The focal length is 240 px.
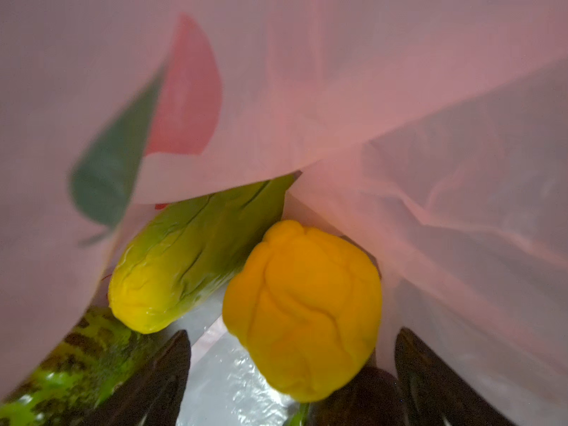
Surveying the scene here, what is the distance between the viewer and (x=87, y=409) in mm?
111

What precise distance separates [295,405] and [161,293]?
10.4 cm

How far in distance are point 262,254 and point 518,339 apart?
147mm

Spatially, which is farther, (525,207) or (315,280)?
(525,207)

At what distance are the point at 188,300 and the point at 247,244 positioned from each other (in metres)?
0.038

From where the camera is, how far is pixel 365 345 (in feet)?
0.336

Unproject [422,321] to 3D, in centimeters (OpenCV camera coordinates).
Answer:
(8.0, 5.9, 13.7)

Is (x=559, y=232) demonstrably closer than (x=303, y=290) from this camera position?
No

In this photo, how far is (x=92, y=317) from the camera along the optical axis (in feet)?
0.426

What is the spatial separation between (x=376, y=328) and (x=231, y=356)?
0.314 ft

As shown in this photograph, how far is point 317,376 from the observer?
98mm

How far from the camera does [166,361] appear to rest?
3.16 inches

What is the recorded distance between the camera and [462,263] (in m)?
0.134

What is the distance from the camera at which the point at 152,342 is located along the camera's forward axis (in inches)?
5.93

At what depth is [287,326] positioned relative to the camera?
0.330ft

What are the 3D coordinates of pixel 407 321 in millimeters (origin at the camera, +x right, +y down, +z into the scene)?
(72, 59, 138)

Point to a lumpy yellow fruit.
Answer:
(303,313)

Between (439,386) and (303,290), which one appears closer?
(439,386)
